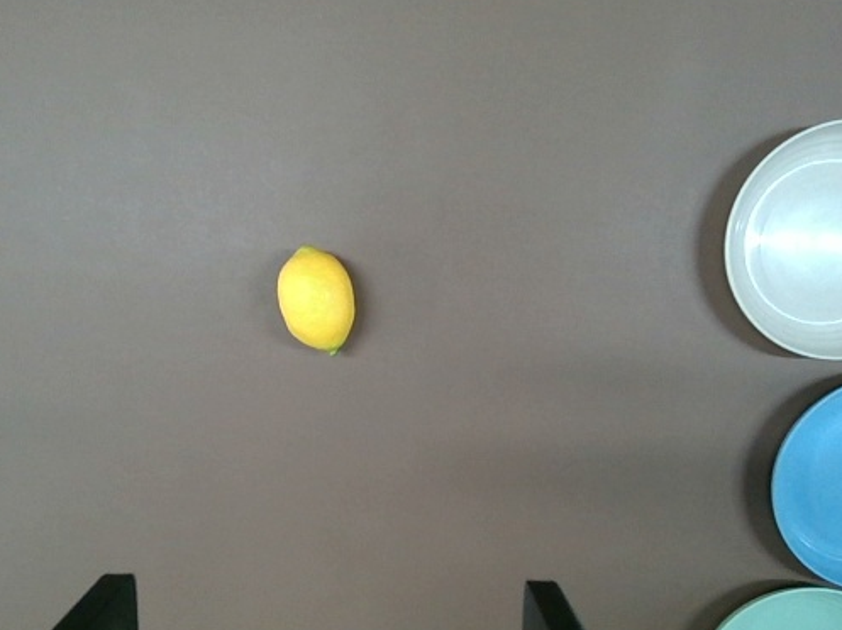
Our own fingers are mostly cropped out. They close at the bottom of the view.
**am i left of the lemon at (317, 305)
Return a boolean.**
false

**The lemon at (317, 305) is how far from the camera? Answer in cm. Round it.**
54 centimetres

